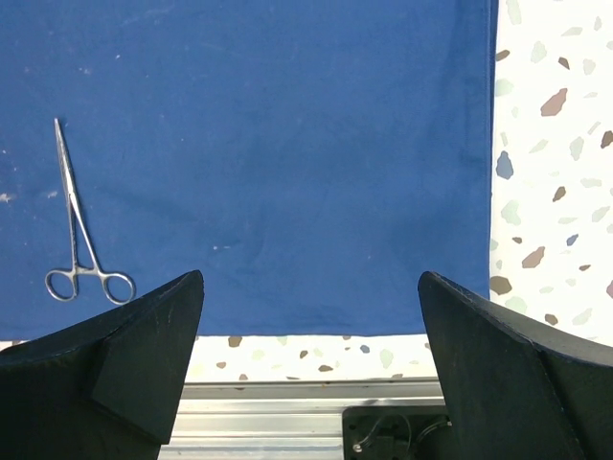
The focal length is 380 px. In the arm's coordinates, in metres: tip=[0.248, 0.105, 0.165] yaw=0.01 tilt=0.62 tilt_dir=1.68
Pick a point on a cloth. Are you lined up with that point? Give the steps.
Cloth: pixel (292, 150)
Spot straight below the gripper: (326, 208)
Gap right in the image ≈ -0.026 m
Gap up in the image ≈ 0.044 m
Image right, in the arm's axes = (cos(yaw), sin(yaw)) = (cos(0.01), sin(0.01)) = (1.000, 0.010)
Image up, in the arm's axes = (-sin(yaw), cos(yaw)) = (-0.010, 1.000)
Move = gap right × image right + gap up × image up = -0.026 × (1.000, 0.010) + 0.044 × (-0.010, 1.000) = (-0.026, 0.044) m
Goal = tip + move = (0.248, 0.105) + (-0.026, 0.044) = (0.222, 0.149) m
Distance to move = √((-0.026)² + 0.044²) = 0.051 m
Lined up (within 0.02 m)? 0.051 ≥ 0.02, so no
